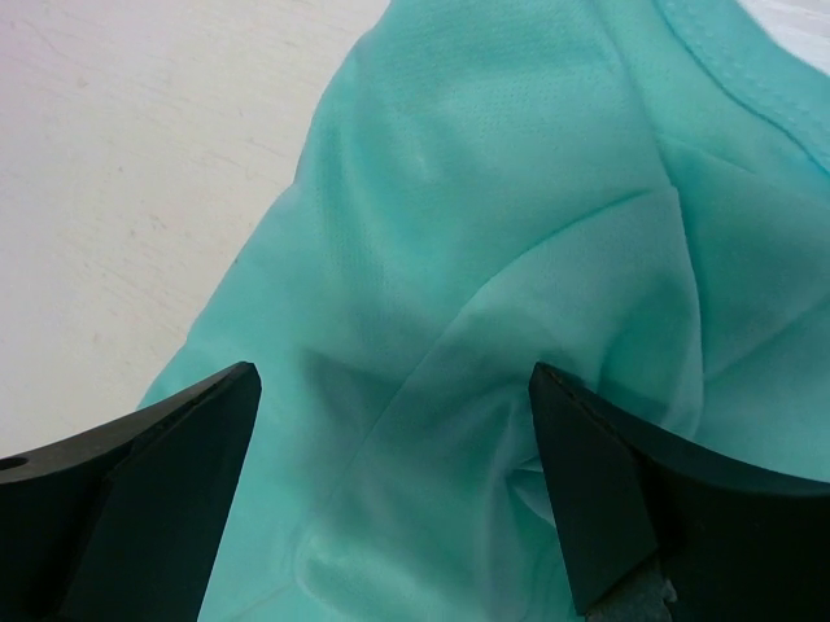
**Question:** Is the teal cloth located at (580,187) still farther away than 1.9 in along the line the tool tip is pointing?
Options: No | Yes
**Answer:** No

**Question:** In which lateral direction, left or right, does the teal cloth sit relative to the gripper?
Options: left | right
**Answer:** right

